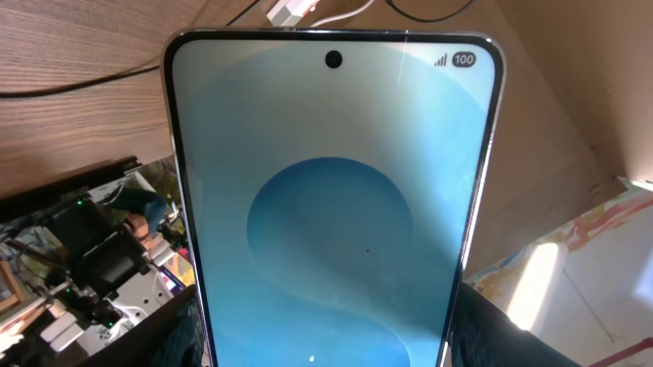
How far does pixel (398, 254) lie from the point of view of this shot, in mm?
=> Somewhere near 87 mm.
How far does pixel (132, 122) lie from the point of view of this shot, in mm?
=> Somewhere near 441 mm.
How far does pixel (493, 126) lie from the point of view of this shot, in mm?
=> Somewhere near 75 mm.
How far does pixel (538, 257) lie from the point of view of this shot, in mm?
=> Somewhere near 2836 mm.
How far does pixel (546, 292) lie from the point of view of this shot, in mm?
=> Somewhere near 2736 mm.
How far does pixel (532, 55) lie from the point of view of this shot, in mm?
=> Somewhere near 777 mm.
